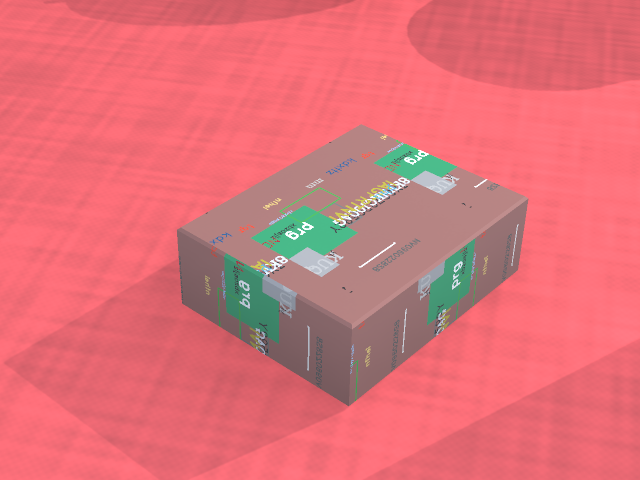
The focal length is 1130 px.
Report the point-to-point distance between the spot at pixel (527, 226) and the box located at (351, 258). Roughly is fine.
Around 9 cm.
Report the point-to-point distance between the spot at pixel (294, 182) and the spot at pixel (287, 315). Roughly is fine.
Around 5 cm.
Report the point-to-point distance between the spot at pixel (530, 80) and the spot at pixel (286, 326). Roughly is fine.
Around 20 cm.
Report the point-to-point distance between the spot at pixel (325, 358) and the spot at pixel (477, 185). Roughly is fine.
Around 8 cm.
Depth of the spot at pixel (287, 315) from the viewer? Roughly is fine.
Around 29 cm.
